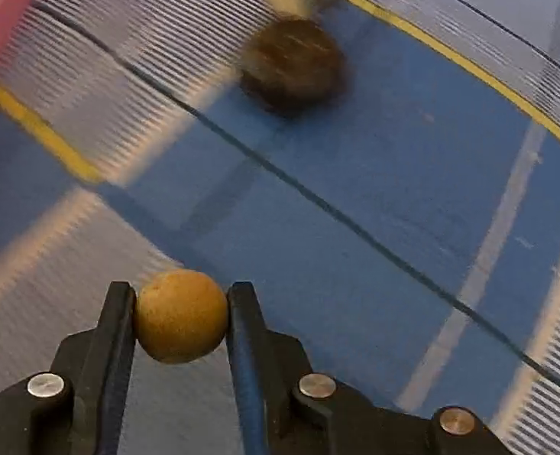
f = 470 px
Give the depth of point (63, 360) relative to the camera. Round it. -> 8 cm
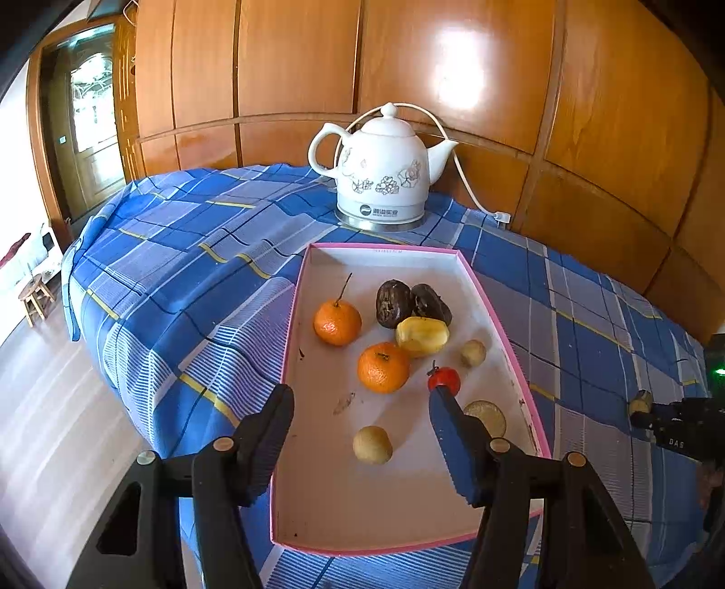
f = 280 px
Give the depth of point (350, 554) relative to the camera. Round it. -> 11 cm
